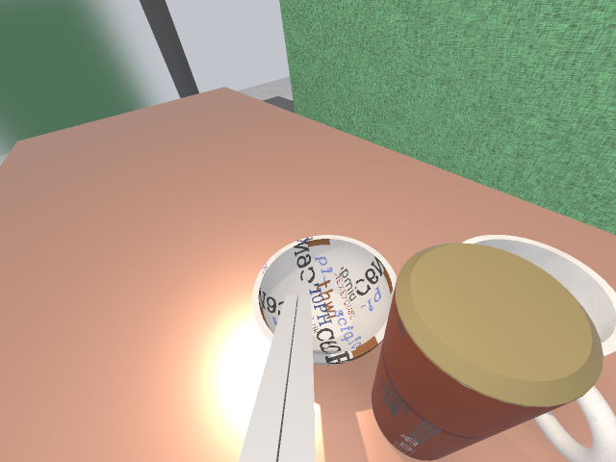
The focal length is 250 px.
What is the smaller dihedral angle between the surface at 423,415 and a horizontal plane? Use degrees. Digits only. 90
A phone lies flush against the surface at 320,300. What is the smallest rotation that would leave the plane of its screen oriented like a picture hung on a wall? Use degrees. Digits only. 90
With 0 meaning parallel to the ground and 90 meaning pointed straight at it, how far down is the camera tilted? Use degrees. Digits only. 42
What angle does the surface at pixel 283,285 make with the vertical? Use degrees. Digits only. 35
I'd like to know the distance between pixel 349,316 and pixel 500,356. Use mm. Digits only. 156
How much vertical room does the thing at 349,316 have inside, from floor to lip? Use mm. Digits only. 43
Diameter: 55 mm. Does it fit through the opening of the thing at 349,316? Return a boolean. true
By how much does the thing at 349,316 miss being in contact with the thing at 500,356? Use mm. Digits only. 5
